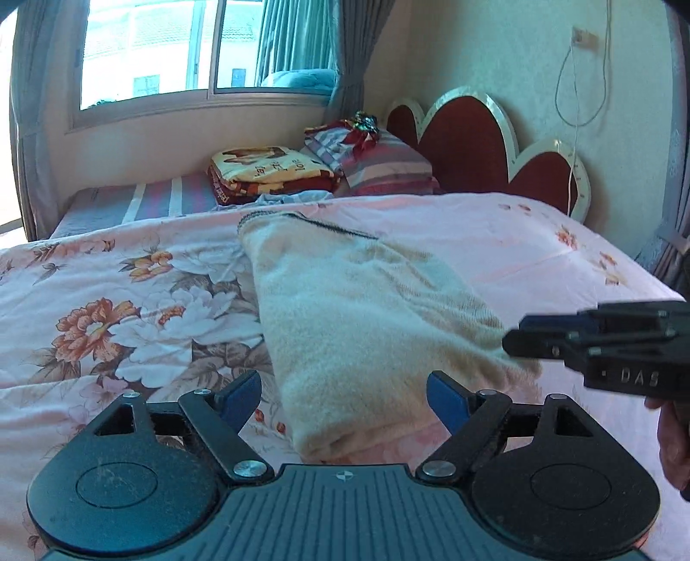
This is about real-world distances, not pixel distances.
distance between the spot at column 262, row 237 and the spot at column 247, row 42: 125.9in
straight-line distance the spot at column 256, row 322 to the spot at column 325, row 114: 75.1in
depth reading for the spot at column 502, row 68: 45.7in
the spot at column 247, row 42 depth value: 89.4in
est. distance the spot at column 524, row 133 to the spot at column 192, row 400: 64.1in
